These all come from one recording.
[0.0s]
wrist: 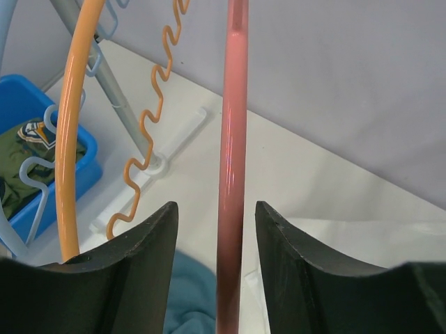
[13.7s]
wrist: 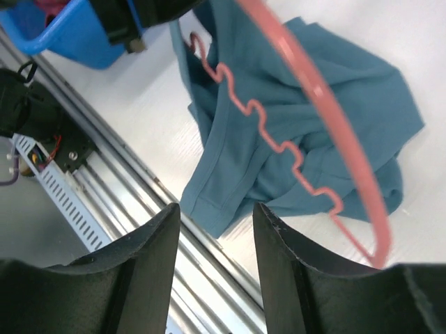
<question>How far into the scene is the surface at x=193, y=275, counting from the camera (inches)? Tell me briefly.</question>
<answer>Looks like 14.2 inches.</answer>
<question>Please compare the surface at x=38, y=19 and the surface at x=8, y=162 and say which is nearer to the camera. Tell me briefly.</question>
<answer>The surface at x=38, y=19, I think.</answer>
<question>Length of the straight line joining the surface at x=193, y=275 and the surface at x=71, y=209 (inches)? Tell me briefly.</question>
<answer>About 9.0 inches apart.</answer>
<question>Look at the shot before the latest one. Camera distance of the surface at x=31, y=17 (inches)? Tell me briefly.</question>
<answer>Somewhere near 26.5 inches.</answer>
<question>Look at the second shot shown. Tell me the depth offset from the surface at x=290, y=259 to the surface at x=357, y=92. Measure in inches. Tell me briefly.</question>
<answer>About 9.5 inches further away.</answer>
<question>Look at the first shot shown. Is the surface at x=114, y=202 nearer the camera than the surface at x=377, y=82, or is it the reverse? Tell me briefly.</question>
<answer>Pretty sure it's the surface at x=377, y=82.</answer>
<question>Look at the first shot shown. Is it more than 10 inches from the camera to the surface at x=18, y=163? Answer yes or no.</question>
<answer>yes</answer>
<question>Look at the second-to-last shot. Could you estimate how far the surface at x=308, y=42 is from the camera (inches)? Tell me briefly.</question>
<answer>Approximately 18.1 inches.</answer>
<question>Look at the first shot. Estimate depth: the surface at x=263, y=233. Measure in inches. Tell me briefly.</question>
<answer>Somewhere near 4.8 inches.</answer>
